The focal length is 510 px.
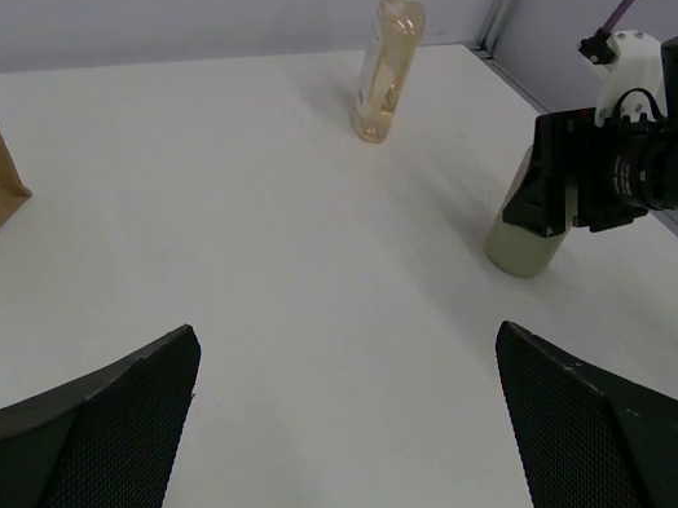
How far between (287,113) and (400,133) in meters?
0.15

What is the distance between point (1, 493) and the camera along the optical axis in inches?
2.62

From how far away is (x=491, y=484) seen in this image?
0.37m

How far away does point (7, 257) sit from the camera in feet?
1.39

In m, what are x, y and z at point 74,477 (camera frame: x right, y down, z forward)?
(-0.044, 0.037, 0.083)

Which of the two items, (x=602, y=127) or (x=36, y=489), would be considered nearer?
(x=36, y=489)

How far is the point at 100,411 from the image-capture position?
9.2cm

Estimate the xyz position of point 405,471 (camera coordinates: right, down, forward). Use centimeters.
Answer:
(5.0, 16.1, 36.6)

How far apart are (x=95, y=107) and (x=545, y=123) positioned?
1.547 feet

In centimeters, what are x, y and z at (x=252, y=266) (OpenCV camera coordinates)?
(-7.9, 1.2, 46.6)

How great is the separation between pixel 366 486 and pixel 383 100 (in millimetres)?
420

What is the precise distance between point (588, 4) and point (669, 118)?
559 mm

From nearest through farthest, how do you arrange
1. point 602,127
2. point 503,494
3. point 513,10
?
point 503,494, point 602,127, point 513,10

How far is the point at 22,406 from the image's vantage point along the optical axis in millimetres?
90

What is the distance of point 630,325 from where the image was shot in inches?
20.09

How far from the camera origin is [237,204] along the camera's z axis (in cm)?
51.4

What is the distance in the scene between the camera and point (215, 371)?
390 millimetres

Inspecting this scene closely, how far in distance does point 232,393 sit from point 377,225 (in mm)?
237

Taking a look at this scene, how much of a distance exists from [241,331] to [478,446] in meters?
0.21

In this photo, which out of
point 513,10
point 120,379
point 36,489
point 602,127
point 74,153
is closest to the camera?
point 36,489

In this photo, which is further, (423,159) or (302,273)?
(423,159)

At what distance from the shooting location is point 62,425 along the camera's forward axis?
8.1 centimetres

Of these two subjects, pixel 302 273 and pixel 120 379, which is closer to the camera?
pixel 120 379
